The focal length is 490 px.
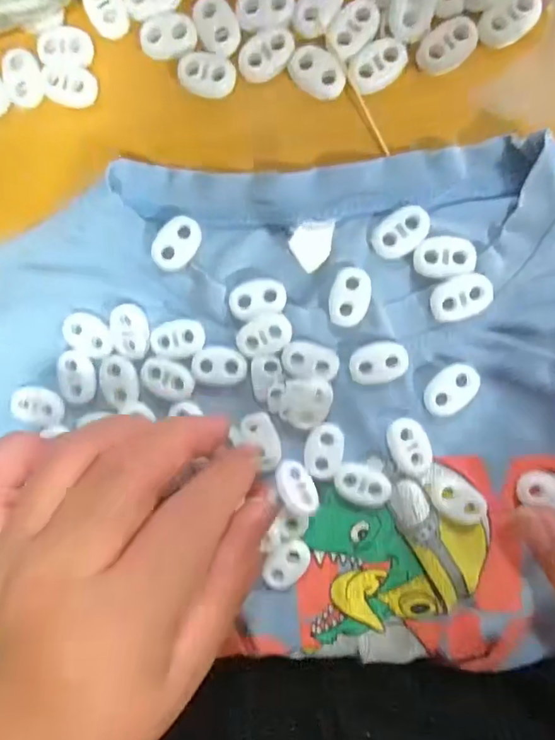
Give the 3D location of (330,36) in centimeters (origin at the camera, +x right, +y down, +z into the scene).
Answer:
(1.9, -12.3, 18.0)

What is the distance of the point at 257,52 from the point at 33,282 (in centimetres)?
12.5

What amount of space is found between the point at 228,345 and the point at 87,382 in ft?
0.197

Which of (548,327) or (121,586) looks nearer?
(121,586)

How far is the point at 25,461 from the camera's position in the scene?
15.7 centimetres

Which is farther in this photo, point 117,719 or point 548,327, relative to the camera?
point 548,327

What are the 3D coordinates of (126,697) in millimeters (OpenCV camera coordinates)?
(-43, 94, 140)

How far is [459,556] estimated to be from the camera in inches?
7.66

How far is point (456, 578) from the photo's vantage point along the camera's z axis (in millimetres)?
190

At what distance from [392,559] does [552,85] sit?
0.608ft

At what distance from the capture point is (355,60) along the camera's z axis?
17.9cm

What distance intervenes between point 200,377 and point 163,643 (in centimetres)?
9.2

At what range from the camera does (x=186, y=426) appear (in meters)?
0.168

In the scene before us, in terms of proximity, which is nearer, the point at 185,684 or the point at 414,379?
the point at 185,684

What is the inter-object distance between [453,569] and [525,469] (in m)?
0.048

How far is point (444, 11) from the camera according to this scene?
176mm

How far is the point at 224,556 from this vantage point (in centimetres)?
15.8

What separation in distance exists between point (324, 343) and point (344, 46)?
0.358 ft

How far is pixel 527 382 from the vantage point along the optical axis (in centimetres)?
18.3

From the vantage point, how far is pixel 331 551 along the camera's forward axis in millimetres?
200

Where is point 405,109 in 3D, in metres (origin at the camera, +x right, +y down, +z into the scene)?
(0.048, -0.098, 0.184)
